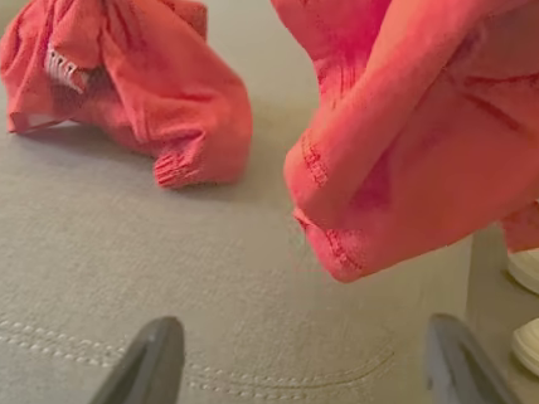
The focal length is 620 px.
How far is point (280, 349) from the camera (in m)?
0.323
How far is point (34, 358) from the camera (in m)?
0.324
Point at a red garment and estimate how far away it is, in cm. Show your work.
Location: (110, 63)
Endpoints: (8, 29), (251, 118)
Apparent size = √((251 - 8)² + (118 - 29)²) = 259 px
True size ≈ 17.0 cm
Distance from the camera = focal length × true size / apparent size = 620 × 17.0 / 259 = 40.7 cm
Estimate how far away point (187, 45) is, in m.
0.394
